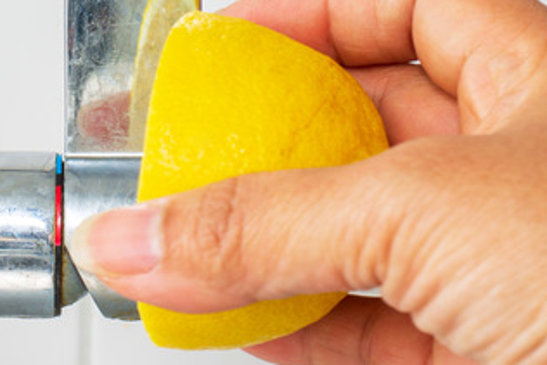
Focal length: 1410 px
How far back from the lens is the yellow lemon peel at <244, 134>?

25.9 cm.

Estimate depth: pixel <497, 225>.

24.1 cm.

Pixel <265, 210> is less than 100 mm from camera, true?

No.

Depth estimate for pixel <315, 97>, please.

26.7 cm.

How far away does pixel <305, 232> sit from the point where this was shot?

24.6 cm.

